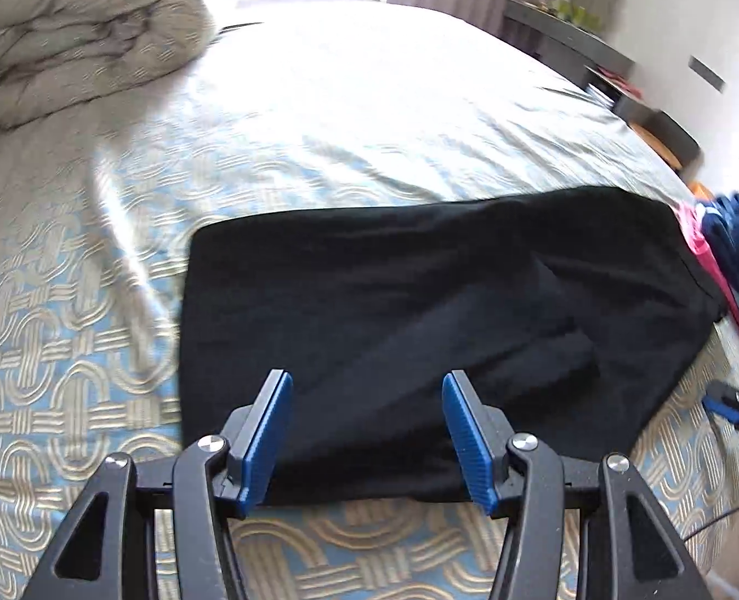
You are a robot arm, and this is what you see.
the spot at pixel (323, 116) depth (from camera) - 34.7cm
the spot at pixel (627, 257) to the spot at pixel (286, 556) straight line - 35.9cm
distance from the spot at pixel (245, 557) to the spot at pixel (262, 549) - 1.1cm
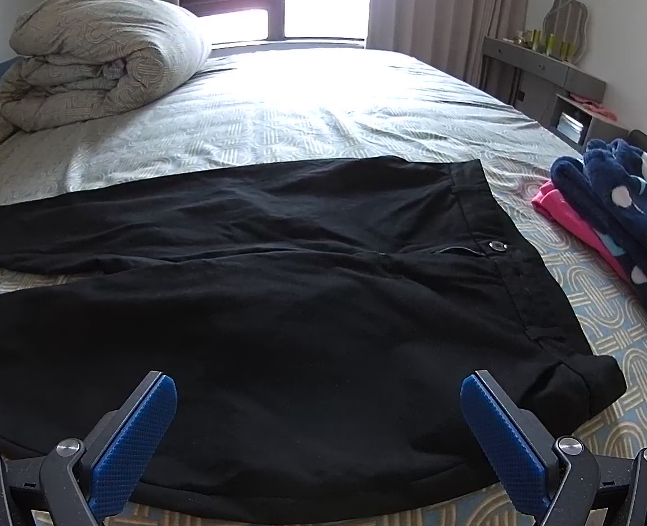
the spot at pixel (348, 445) depth (from camera) - 17.7cm
the spot at pixel (319, 264) to the spot at pixel (458, 524) straight line - 21.8cm
distance from the spot at pixel (348, 445) to the spot at pixel (507, 5) - 298.0cm
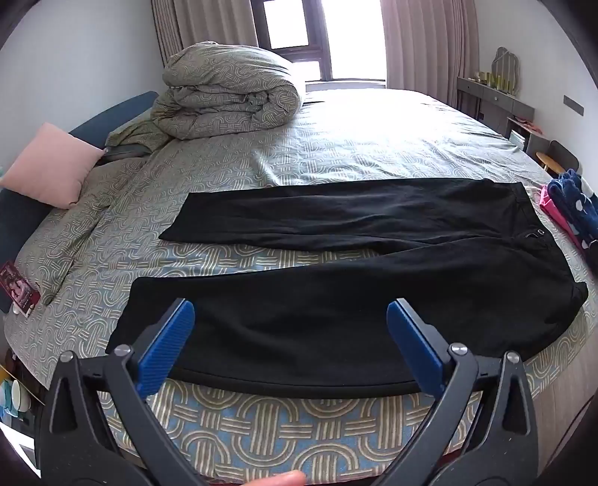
the spot at pixel (384, 326) depth (from camera) - 21.8cm
the spot at pixel (384, 326) to the spot at pixel (256, 254) straight line - 20.3cm
distance from the spot at pixel (104, 304) to the spot at pixel (258, 329) - 29.3cm
